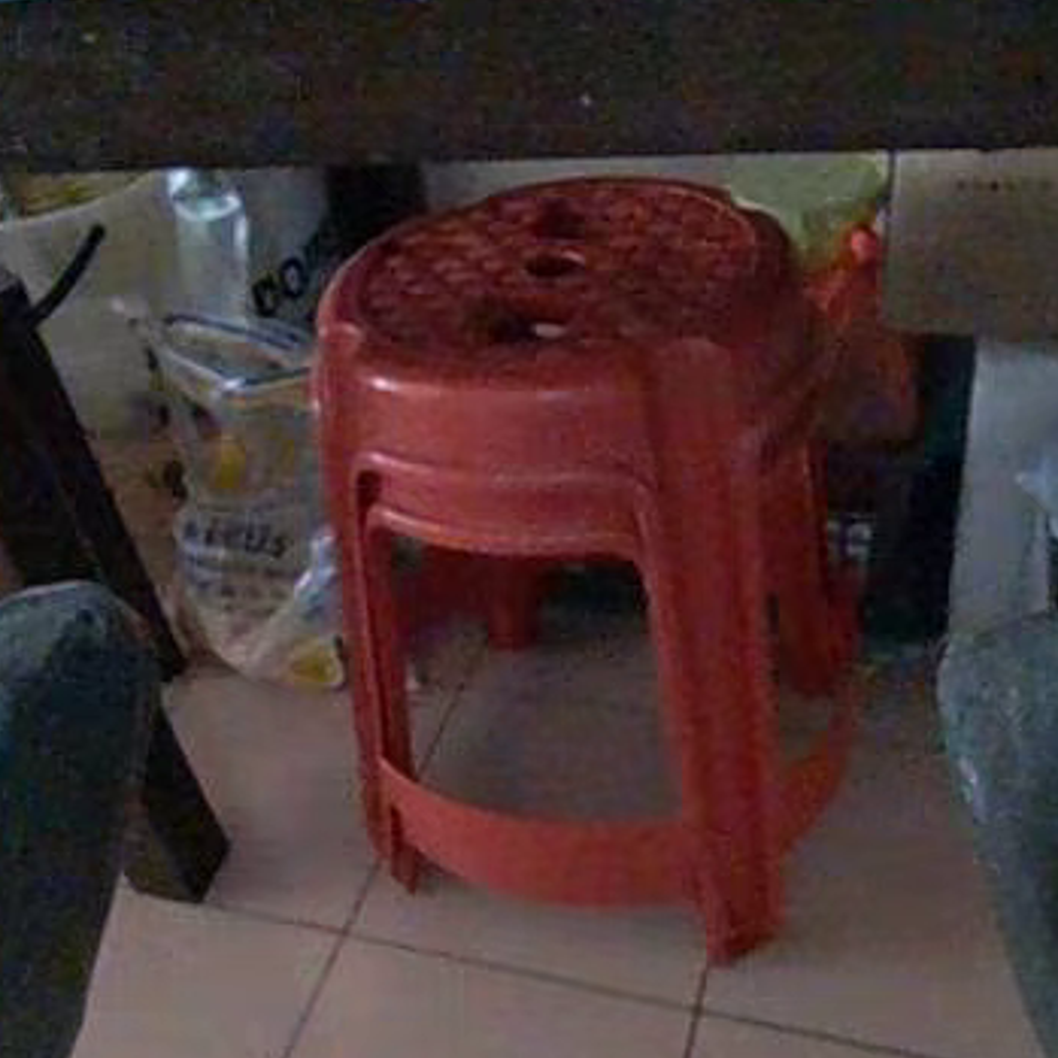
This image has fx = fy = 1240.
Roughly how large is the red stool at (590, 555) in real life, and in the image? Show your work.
Actual size ≈ 48.4 cm
Endpoints: (546, 187), (632, 901)
Size in the image = √((632 − 546)² + (901 − 187)²) = 719 px
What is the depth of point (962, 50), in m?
0.386
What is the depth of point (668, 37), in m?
0.412
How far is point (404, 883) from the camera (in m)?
0.984
